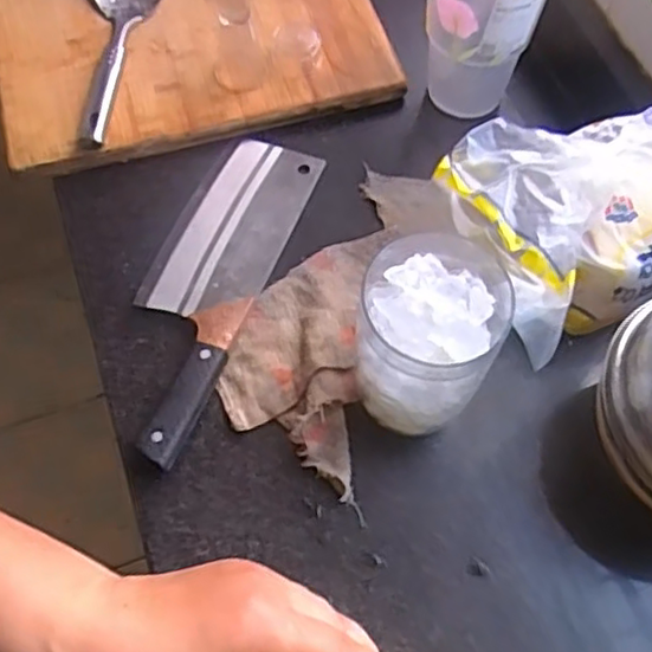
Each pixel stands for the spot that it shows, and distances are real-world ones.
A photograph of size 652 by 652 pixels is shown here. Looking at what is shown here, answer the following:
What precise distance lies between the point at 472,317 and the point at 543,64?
339 mm

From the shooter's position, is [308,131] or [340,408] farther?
[308,131]

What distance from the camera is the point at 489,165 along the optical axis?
499mm

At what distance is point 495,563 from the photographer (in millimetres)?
511

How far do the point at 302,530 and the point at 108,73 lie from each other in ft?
1.352

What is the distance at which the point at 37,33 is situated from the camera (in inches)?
27.51

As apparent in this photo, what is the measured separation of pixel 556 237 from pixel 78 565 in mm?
322

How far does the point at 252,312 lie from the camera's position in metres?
0.580

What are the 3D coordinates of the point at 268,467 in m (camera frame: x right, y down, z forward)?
(-0.039, 0.097, 0.539)

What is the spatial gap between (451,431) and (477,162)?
0.612 ft

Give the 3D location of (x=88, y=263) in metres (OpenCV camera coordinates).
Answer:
(-0.184, -0.049, 0.609)

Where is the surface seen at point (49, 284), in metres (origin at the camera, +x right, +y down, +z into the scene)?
(-0.526, -0.080, 1.498)

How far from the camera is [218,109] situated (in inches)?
25.83

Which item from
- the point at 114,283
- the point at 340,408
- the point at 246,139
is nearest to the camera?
the point at 340,408

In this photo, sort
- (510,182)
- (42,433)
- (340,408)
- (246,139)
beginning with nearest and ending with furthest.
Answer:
(510,182) < (340,408) < (246,139) < (42,433)

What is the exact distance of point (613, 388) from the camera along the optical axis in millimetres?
487

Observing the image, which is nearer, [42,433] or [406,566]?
[406,566]

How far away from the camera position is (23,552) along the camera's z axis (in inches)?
13.22

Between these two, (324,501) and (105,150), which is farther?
(105,150)

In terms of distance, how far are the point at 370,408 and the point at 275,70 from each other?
12.93 inches

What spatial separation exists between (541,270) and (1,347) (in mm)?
1288

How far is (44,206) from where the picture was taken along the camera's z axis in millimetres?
1582

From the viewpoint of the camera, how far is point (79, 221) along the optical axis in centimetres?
62.9
